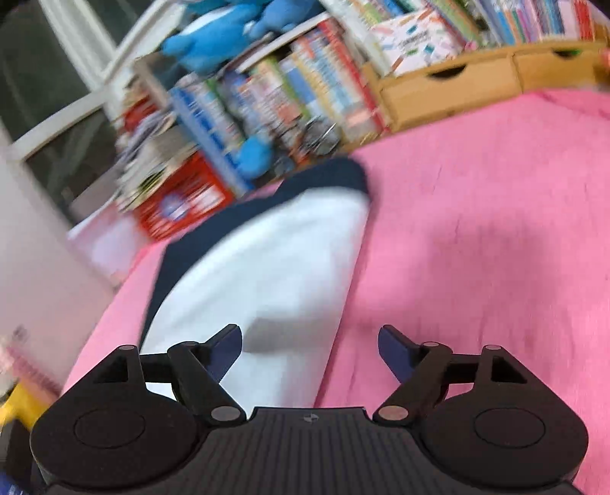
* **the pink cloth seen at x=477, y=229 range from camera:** 19 cm
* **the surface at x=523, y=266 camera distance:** 14 cm
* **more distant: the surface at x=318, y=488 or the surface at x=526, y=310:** the surface at x=526, y=310
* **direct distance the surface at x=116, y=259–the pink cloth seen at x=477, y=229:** 82 cm
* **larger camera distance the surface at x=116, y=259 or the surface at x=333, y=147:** the surface at x=116, y=259
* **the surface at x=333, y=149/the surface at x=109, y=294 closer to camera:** the surface at x=333, y=149
